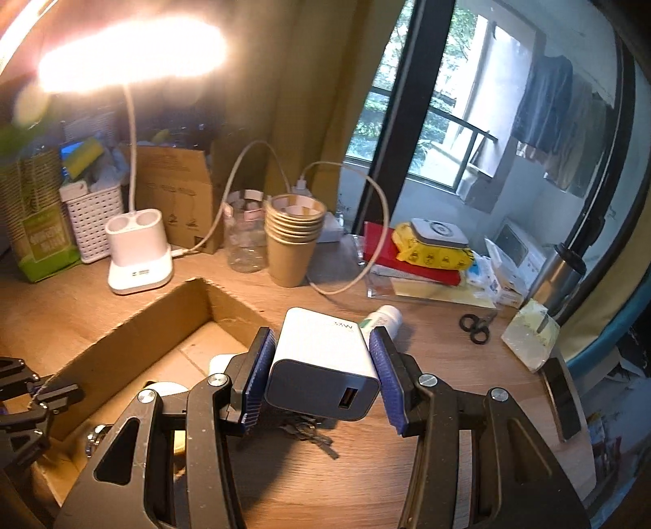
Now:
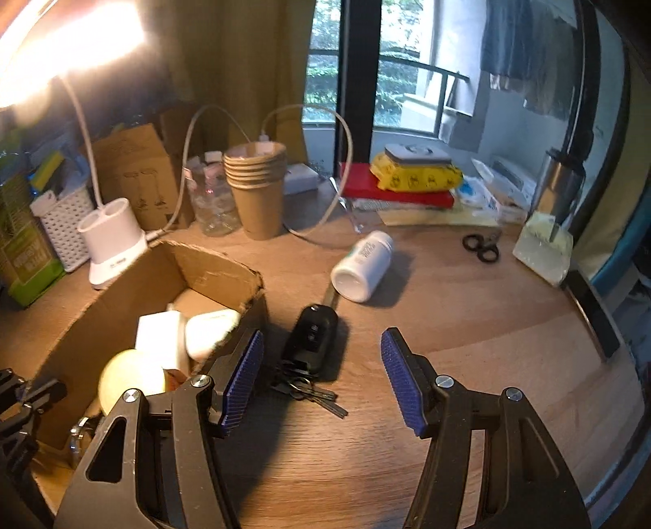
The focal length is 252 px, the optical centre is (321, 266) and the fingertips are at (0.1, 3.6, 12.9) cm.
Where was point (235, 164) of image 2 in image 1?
[278, 218]
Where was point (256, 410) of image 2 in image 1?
[265, 443]
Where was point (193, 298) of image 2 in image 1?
[216, 331]
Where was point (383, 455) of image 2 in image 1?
[361, 492]
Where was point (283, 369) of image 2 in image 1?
[293, 415]
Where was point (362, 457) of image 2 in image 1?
[345, 491]
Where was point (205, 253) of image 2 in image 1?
[240, 302]
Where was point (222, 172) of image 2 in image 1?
[261, 218]
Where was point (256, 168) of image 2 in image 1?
[297, 227]
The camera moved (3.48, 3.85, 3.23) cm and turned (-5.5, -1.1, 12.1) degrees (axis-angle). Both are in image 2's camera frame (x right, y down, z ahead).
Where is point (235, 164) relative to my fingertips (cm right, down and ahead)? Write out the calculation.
Match in image 1: (278, 218)
Lens distortion: too large to triangulate
Depth ≈ 23.9 cm
Right of the camera ≈ -9.1 cm
Down from the camera ≈ -10.7 cm
From the fingertips = (right, down, depth) − fingertips = (-9.1, -10.7, 23.9) − (0.1, 3.6, 12.9) = (-9.2, -14.3, 11.0) cm
Between the fingers? no
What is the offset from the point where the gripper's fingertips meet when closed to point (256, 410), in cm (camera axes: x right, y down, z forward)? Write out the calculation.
Match in image 1: (265, 443)
Lens distortion: too large to triangulate
Depth ≈ 16.5 cm
Right of the camera ≈ -5.0 cm
Down from the camera ≈ 11.1 cm
From the fingertips = (right, down, depth) − fingertips = (-5.0, 11.1, 16.5) − (0.1, 3.6, 12.9) = (-5.1, 7.5, 3.6) cm
Between the fingers? no
